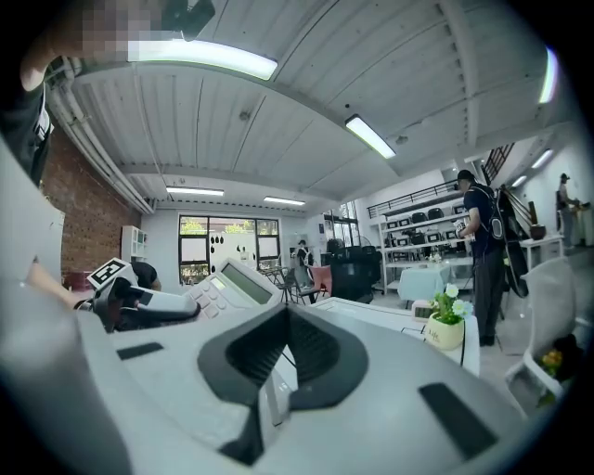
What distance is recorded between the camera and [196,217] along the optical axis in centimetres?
384.3

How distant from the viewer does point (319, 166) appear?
263.7 cm

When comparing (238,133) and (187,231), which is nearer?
(238,133)

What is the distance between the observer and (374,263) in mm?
1097

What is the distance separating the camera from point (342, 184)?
340.9cm

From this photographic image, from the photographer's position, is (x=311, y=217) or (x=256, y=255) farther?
(x=311, y=217)

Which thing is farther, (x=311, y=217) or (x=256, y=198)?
(x=311, y=217)

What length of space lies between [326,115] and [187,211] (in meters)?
4.275

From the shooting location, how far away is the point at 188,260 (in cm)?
359.8

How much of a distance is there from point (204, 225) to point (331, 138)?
13.455ft

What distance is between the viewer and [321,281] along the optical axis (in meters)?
2.618

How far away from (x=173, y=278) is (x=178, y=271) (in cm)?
26.9

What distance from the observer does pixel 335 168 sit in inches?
106.43

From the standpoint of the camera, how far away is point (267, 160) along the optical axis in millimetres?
2368

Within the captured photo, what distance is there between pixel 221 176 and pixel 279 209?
2855 millimetres

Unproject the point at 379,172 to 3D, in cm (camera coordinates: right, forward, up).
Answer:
(202.9, 273.5, 148.7)

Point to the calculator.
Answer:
[225,280]

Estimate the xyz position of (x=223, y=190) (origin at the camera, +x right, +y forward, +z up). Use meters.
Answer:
(-1.397, 2.658, 0.955)
